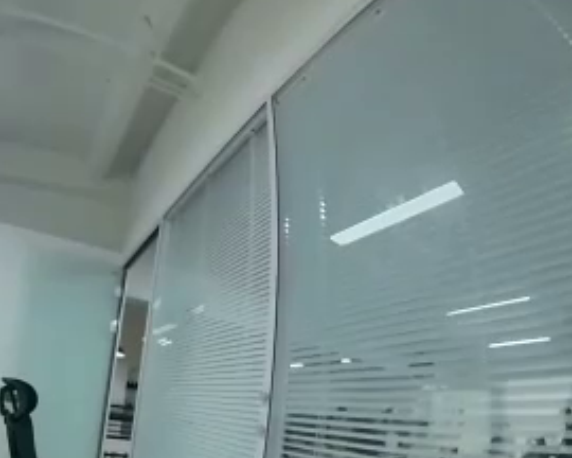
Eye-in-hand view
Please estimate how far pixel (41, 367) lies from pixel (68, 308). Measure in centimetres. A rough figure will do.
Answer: 56 centimetres
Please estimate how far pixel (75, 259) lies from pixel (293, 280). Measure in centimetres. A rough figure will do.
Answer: 227 centimetres
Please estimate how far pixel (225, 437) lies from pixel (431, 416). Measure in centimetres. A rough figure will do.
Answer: 66 centimetres
